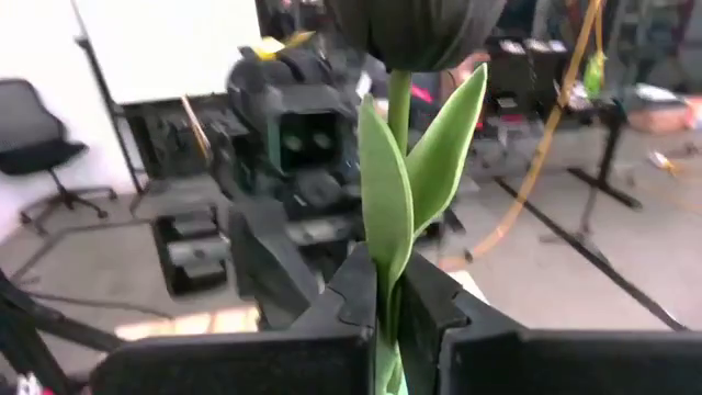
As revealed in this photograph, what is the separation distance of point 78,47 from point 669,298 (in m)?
4.162

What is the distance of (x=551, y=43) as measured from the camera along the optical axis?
206.5 cm

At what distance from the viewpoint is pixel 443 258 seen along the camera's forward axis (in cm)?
226.0

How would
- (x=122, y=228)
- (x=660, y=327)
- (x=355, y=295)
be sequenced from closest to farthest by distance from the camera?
(x=355, y=295)
(x=660, y=327)
(x=122, y=228)

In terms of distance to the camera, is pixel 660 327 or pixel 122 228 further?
pixel 122 228

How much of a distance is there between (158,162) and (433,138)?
3.782m

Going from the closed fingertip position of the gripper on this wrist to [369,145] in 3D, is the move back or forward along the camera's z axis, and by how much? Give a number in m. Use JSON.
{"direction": "back", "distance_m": 0.019}

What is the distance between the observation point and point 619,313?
178.8cm

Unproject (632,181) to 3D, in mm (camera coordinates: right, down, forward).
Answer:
(2352, -144, 3027)

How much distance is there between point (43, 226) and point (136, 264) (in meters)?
1.258

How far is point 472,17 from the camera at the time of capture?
86 millimetres

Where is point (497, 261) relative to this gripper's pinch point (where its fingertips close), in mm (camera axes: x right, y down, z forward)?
(849, 373, 2085)

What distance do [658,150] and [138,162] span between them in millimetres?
5008

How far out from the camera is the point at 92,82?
2.776 meters

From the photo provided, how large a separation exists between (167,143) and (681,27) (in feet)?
16.741

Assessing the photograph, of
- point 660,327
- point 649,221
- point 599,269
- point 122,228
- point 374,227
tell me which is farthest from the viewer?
point 122,228

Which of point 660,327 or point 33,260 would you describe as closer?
point 660,327

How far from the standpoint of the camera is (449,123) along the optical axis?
0.326 feet

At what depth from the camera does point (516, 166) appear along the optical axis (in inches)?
135.13

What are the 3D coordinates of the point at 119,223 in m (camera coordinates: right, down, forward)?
(-1.961, 0.204, 2.894)

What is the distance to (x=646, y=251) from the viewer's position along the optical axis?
2202 millimetres

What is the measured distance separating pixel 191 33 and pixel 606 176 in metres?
3.463

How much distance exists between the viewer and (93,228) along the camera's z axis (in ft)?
9.288

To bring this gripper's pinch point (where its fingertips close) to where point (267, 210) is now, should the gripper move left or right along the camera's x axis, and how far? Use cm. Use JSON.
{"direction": "left", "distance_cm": 5.8}

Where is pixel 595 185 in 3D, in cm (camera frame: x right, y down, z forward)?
(198.7, -10.4, 296.6)

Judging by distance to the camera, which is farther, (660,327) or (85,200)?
(85,200)

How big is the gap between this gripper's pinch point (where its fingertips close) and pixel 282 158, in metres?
0.116
